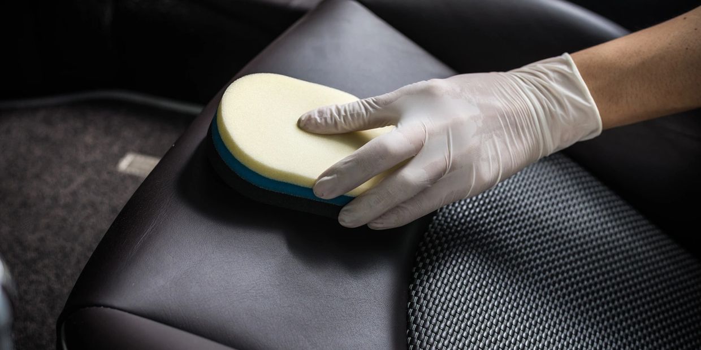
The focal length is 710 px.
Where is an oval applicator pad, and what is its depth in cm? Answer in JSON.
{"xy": [280, 143], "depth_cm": 48.9}
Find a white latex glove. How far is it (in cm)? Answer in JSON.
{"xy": [453, 137], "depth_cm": 53.1}
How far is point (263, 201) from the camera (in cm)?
48.6
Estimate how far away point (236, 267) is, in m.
0.457
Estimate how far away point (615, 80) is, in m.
0.578
